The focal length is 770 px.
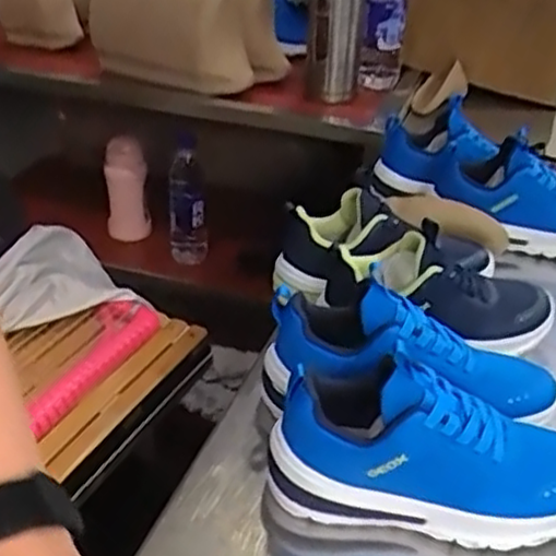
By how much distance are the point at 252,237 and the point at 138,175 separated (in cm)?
21.8

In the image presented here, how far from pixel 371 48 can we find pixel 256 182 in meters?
0.284

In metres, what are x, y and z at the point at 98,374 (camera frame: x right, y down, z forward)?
(-0.239, 0.128, 1.011)

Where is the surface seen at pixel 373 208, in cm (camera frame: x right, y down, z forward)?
(8.5, -6.3, 69.0)

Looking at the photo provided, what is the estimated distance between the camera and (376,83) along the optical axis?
1.179m

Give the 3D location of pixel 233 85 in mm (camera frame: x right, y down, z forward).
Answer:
(-66, -284, 1134)

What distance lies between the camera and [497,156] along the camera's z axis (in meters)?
0.849

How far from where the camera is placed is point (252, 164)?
126.6cm

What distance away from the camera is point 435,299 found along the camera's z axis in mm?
644

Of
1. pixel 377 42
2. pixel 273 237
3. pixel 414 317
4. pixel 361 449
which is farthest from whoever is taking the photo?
pixel 273 237

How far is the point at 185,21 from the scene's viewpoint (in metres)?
1.110

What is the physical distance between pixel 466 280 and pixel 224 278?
0.682 metres

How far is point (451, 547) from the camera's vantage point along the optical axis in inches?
20.22

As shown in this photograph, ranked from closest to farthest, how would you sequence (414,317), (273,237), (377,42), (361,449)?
(361,449), (414,317), (377,42), (273,237)

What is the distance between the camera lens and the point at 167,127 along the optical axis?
135.3 cm

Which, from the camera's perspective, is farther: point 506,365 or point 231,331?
point 231,331

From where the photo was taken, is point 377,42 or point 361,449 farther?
point 377,42

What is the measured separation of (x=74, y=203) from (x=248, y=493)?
42.46 inches

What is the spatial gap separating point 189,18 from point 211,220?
347mm

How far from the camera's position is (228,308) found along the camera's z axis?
130.7 centimetres

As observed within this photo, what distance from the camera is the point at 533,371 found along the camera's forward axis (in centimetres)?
60.5

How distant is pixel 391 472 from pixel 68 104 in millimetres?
1210

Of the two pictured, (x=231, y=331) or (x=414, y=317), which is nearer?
(x=414, y=317)
